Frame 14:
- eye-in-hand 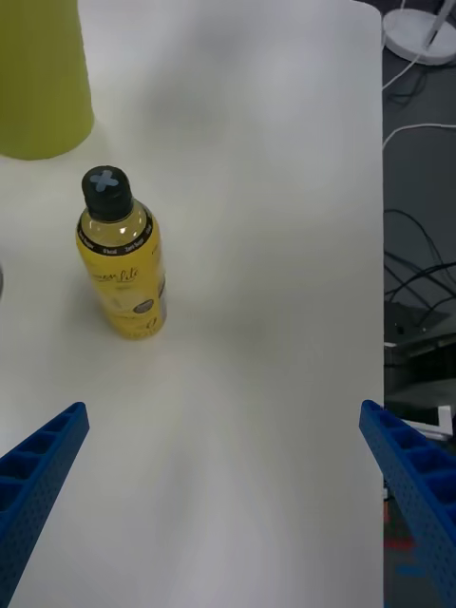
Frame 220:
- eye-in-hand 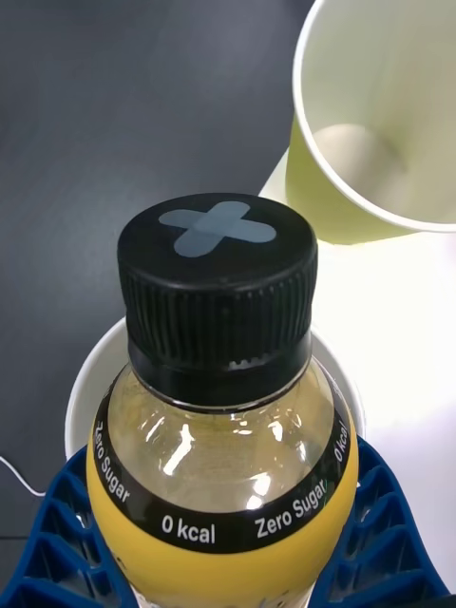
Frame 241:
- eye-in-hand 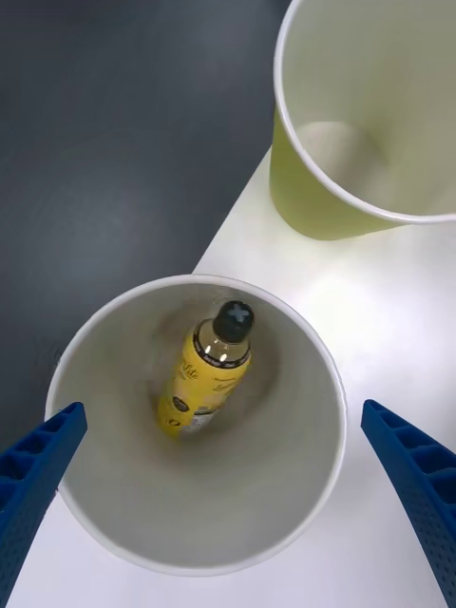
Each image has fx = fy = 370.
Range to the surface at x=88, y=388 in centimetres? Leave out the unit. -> 29.9
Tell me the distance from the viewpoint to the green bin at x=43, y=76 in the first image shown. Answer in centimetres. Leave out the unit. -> 41.8
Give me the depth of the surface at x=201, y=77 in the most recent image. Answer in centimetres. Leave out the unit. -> 52.0
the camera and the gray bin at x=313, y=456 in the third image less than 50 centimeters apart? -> yes
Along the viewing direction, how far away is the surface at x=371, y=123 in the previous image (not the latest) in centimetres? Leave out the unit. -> 44.0
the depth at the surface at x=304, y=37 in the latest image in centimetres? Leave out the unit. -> 27.5
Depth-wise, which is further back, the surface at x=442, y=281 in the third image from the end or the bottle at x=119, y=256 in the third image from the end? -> surface at x=442, y=281 in the third image from the end
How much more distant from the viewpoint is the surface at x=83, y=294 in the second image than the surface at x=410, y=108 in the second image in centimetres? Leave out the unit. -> 14.7
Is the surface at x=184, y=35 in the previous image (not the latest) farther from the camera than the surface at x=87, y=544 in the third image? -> yes
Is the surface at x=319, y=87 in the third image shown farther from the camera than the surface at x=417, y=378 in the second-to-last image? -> no
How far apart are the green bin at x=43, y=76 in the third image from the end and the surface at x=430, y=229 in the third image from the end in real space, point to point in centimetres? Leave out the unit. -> 157.7
